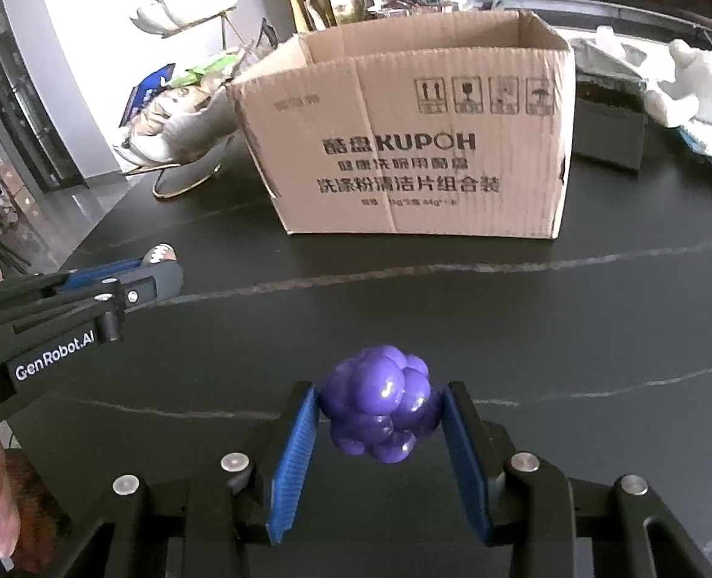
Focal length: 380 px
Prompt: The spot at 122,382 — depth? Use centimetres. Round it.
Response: 28

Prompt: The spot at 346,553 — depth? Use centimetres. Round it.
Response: 16

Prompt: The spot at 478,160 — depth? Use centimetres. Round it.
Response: 23

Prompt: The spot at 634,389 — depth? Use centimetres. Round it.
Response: 17

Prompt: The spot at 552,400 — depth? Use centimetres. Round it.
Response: 19

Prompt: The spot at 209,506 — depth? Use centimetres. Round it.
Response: 6

